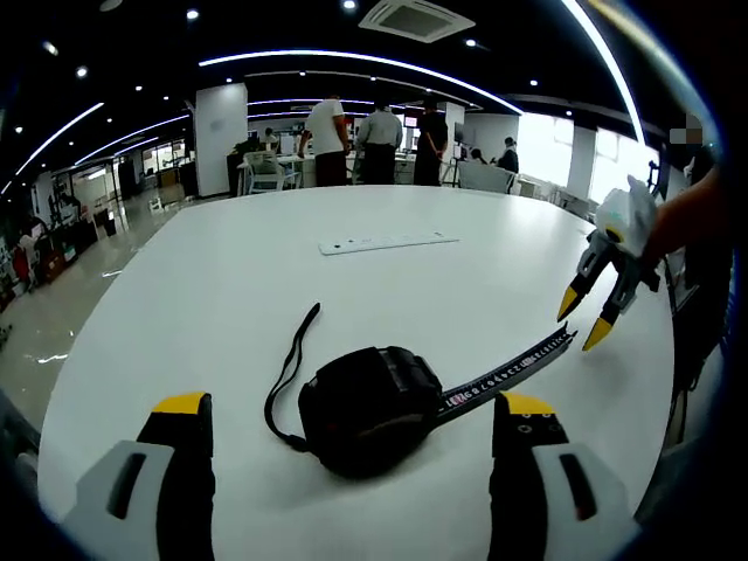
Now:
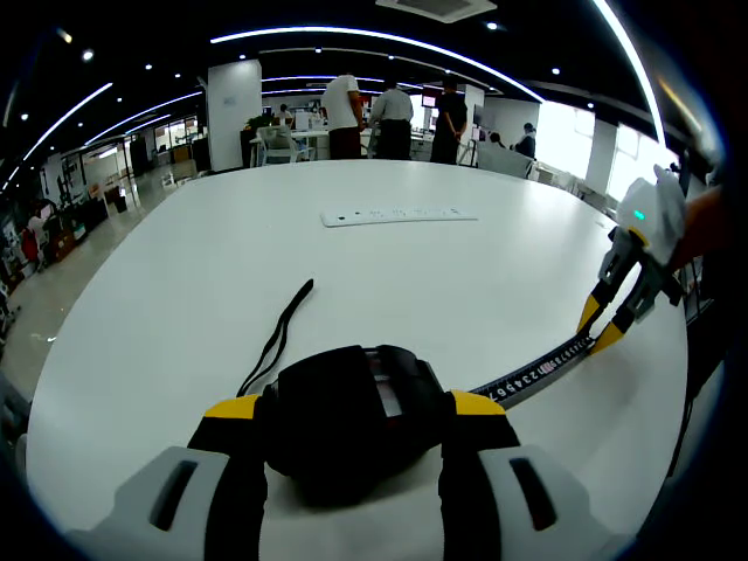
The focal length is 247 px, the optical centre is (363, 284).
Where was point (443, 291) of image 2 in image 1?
[433, 307]
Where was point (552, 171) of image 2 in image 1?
[534, 182]
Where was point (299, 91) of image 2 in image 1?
[284, 114]
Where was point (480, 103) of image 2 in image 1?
[461, 120]
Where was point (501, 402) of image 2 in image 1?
[489, 390]
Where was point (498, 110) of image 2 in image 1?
[478, 126]
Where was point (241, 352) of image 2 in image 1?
[262, 368]
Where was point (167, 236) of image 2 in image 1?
[172, 263]
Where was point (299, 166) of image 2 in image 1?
[290, 194]
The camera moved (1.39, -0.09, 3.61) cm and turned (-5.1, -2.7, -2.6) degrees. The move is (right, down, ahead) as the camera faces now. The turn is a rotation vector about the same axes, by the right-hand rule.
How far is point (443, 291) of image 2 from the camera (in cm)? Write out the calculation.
Match in image 1: (433, 307)
Lens distortion: small
With the camera's turn undone = (433, 307) rotated by (5.1, 2.7, 2.6) degrees = (445, 289)
Parallax in x = 445 − 443 = 2 px, too small to triangulate
Depth ≈ 25.4 cm
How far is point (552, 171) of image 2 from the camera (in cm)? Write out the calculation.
Match in image 1: (534, 182)
Lens distortion: too large to triangulate
Depth ≈ 393.1 cm
